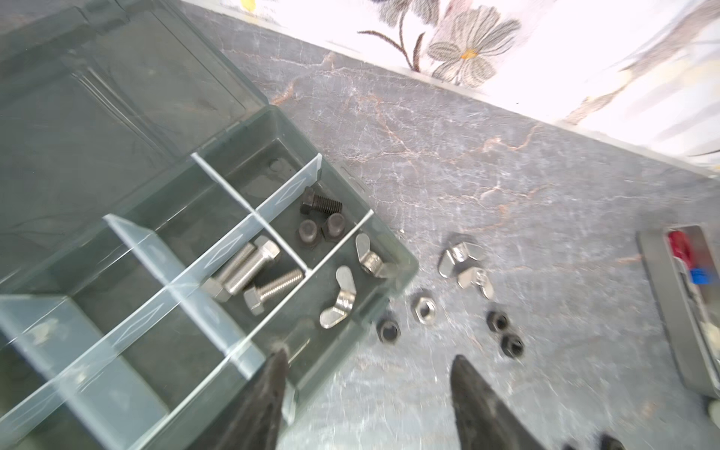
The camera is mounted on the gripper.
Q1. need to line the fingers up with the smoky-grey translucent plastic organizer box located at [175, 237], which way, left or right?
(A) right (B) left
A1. B

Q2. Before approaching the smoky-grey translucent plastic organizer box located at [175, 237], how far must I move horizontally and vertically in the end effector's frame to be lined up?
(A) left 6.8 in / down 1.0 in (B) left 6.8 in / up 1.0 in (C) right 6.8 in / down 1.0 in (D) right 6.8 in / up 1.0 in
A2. A

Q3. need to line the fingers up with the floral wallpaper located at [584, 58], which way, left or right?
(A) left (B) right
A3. B

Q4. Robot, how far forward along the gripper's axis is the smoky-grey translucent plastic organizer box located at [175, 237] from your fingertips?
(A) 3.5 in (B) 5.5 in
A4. B

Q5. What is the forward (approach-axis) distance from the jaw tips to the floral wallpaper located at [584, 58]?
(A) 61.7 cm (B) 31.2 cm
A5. B

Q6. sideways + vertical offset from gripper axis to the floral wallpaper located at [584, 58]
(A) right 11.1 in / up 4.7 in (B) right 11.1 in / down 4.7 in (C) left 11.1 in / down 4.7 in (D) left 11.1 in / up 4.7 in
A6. A

